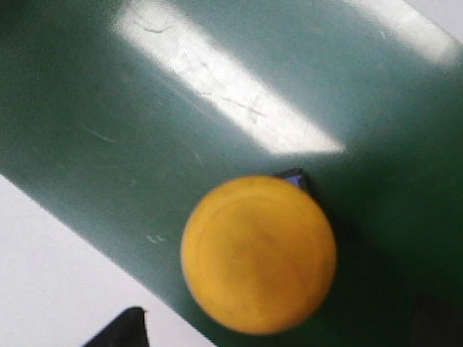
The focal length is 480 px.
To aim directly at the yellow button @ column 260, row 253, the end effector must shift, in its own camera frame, up.
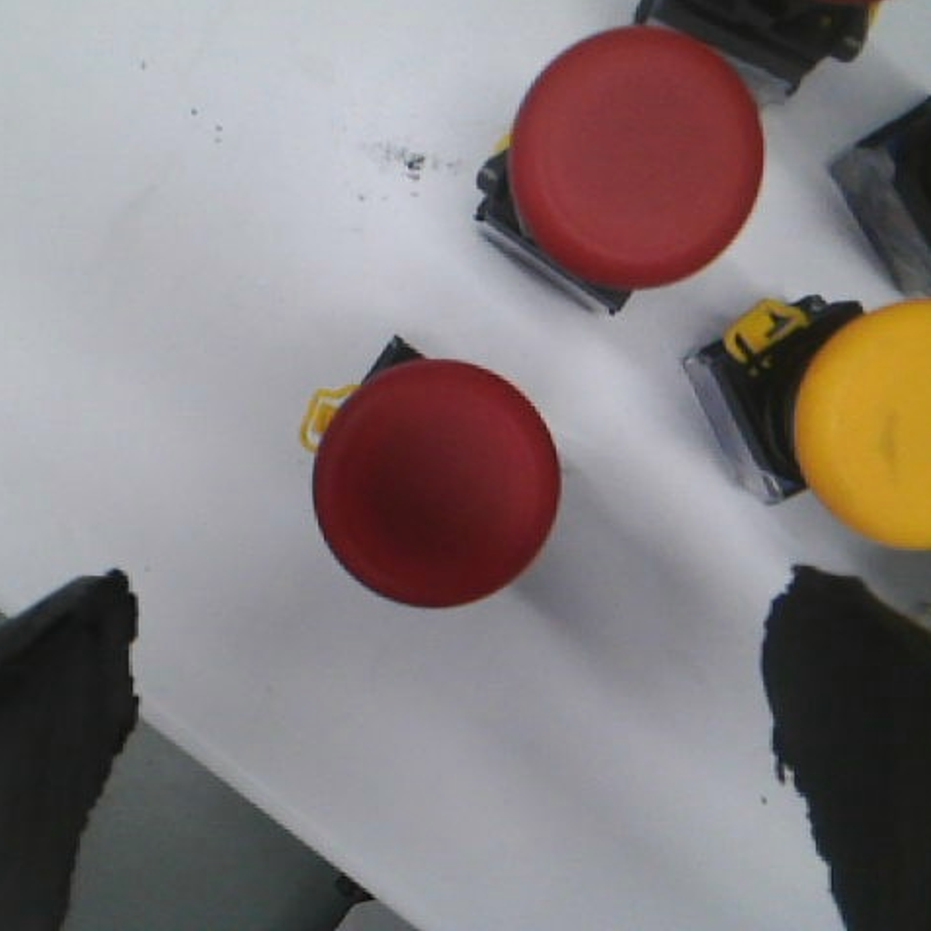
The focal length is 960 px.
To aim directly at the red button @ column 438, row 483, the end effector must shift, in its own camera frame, up.
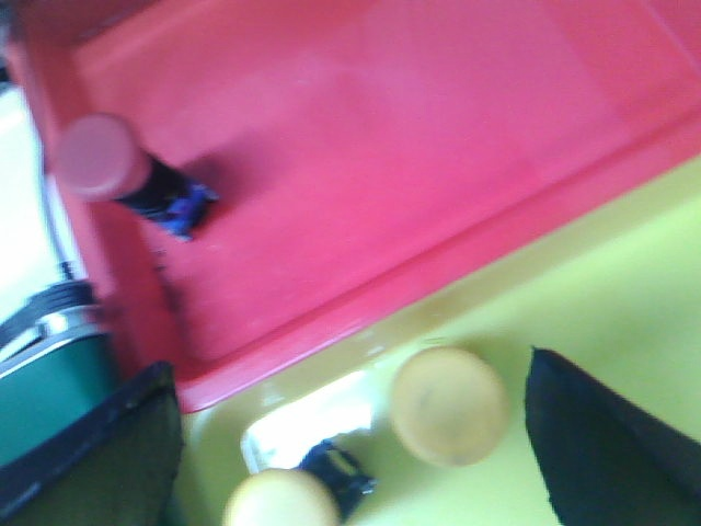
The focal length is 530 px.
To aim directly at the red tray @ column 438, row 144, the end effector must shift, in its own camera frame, up.
